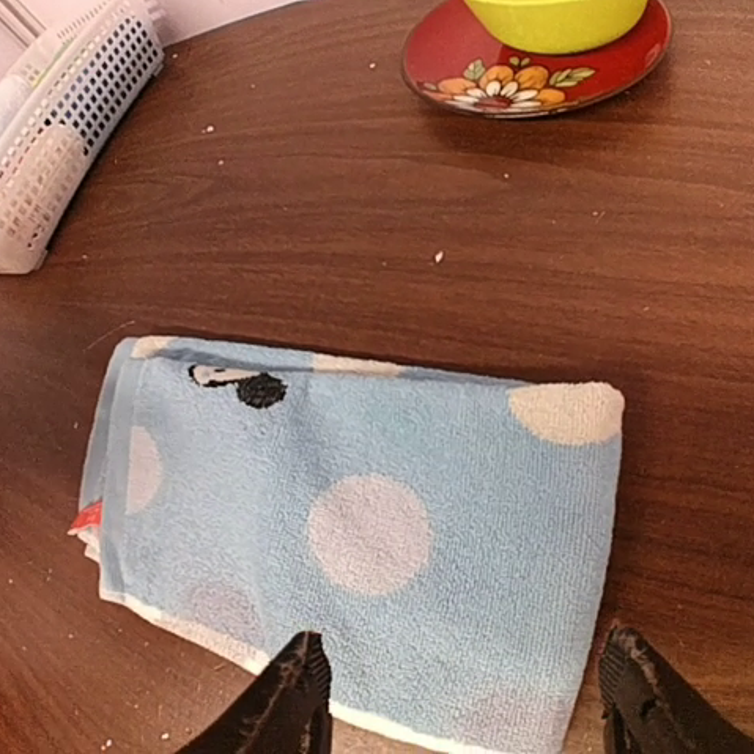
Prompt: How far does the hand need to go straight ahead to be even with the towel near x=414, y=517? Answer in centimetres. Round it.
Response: about 8 cm

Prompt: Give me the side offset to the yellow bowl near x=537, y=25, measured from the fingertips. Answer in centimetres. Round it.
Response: right: 4 cm

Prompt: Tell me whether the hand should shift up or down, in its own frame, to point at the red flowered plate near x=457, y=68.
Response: up

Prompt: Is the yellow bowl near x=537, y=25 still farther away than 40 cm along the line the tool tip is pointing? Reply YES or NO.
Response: NO

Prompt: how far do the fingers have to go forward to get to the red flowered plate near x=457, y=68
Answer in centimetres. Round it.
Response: about 26 cm

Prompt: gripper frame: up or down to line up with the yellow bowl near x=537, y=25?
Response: up

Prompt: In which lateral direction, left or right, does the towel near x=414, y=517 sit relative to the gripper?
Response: left

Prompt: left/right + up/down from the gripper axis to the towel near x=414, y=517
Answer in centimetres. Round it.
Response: left: 2 cm, down: 3 cm

